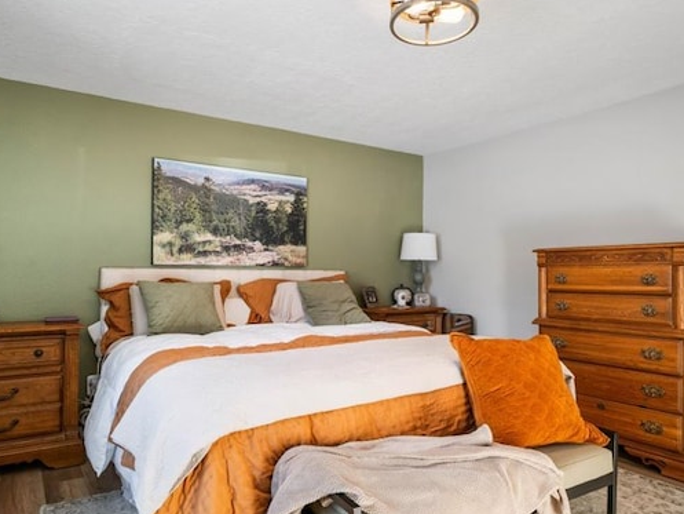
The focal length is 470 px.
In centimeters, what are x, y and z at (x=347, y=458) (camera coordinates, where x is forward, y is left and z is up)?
(151, -2, -65)

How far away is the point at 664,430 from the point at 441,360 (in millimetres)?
1611

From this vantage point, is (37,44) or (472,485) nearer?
(472,485)

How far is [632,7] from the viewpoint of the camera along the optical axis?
2257mm

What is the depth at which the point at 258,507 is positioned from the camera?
150 centimetres

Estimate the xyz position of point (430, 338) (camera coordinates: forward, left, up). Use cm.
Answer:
(273, -51, -47)

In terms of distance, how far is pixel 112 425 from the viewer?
2210mm

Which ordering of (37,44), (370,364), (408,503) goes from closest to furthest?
(408,503) → (370,364) → (37,44)

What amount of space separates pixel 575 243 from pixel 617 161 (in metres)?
0.65

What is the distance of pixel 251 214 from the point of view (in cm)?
396

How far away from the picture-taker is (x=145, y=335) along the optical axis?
2.96 metres

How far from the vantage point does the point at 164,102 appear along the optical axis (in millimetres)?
3488

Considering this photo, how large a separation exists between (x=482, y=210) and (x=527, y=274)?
0.77m

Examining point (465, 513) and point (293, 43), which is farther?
point (293, 43)

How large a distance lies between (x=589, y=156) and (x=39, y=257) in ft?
13.2

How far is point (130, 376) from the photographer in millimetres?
2154

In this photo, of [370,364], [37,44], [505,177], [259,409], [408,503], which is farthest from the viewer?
[505,177]

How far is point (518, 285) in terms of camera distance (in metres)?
4.17

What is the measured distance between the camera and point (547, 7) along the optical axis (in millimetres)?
2265

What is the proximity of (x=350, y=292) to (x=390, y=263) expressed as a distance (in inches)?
47.5

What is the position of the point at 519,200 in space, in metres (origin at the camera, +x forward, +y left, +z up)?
(4.19, -1.54, 0.49)

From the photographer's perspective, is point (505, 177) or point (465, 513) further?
point (505, 177)

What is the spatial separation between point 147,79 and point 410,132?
2212 mm
